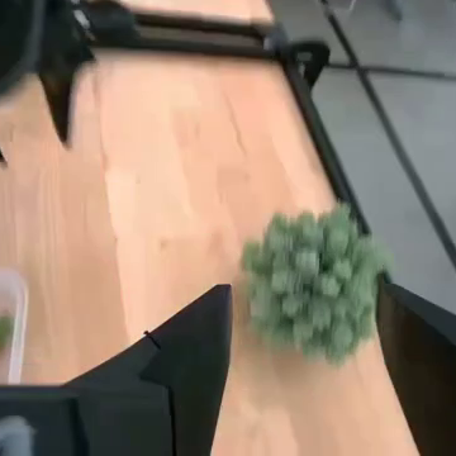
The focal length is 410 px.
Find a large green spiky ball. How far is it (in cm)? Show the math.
Pixel: (314, 265)
Opposite edges: (307, 213), (325, 356)
Apparent size = sqrt((325 - 307)^2 + (356 - 213)^2) = 144 px
Physical size: about 13.5 cm
Distance = focal length * physical size / apparent size = 410 * 13.5 / 144 = 38.4 cm
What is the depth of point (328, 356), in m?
0.366
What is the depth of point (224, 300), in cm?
9.4
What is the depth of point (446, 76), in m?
2.546
